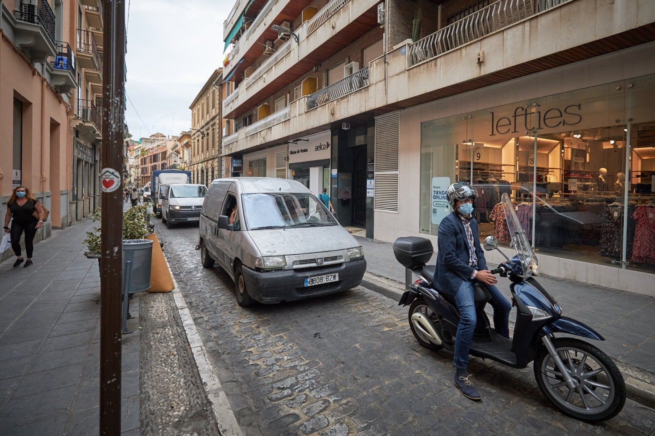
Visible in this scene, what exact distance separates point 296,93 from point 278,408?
18.0m

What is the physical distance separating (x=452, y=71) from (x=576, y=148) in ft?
10.4

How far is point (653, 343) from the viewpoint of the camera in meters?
4.20

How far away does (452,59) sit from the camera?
8648 millimetres

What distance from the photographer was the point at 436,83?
361 inches

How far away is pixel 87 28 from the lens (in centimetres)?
1983

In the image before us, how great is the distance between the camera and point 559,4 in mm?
6602

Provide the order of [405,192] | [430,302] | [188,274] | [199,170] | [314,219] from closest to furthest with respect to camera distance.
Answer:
1. [430,302]
2. [314,219]
3. [188,274]
4. [405,192]
5. [199,170]

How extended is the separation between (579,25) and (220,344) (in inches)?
297

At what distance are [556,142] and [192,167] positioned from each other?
146 feet

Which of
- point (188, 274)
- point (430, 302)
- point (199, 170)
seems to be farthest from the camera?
point (199, 170)

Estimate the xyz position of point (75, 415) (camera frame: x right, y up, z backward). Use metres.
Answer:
(-1.91, -1.49, -2.79)

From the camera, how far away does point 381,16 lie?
11391 mm

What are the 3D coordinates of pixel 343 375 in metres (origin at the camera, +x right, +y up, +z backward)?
(0.16, -1.56, -3.65)

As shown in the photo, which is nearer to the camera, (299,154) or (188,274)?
(188,274)

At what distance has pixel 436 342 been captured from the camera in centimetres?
391

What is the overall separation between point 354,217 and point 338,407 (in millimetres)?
13215

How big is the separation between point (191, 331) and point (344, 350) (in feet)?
6.47

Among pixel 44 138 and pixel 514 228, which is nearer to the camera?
pixel 514 228

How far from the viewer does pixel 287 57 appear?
686 inches

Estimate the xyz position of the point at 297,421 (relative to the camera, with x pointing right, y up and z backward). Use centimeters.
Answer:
(-24, -162, -293)

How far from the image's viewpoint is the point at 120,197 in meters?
2.06

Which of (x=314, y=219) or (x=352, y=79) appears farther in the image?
(x=352, y=79)
